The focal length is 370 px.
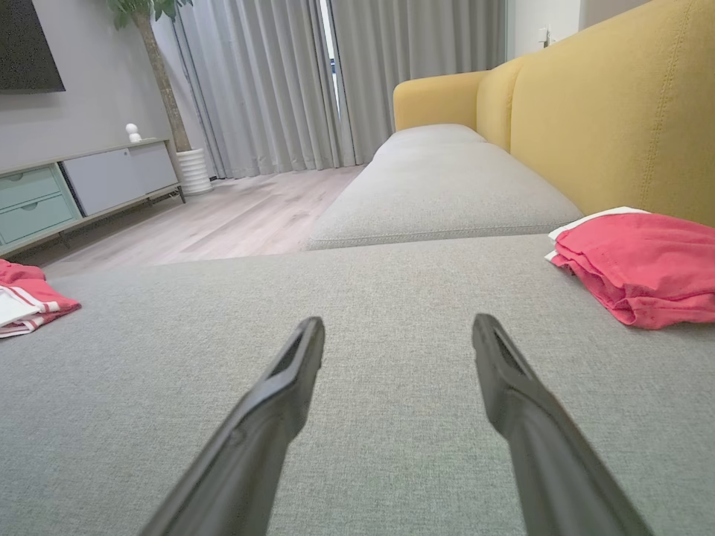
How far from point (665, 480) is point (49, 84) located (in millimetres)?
3233

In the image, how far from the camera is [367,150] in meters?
3.725

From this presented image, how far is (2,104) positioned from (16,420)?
277.8cm

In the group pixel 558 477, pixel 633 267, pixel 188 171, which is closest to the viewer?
pixel 558 477

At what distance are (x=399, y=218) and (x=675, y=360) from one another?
0.525 m

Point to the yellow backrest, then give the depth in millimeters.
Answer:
[661,111], 499 millimeters

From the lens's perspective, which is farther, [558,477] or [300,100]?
[300,100]

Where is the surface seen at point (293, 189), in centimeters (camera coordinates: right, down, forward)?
(-50.7, -62.2, 305.1)

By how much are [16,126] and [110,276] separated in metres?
2.485

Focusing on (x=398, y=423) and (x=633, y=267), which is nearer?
(x=398, y=423)

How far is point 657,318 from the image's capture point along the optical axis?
0.248 m

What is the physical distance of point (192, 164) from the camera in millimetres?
3302

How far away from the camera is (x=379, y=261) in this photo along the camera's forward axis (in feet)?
1.423

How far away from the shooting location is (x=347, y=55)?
3.453 m

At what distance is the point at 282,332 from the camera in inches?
12.55

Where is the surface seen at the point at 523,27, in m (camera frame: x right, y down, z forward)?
(1.115, -1.615, 2.454)

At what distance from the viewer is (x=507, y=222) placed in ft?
2.088

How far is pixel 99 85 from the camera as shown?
2.837m
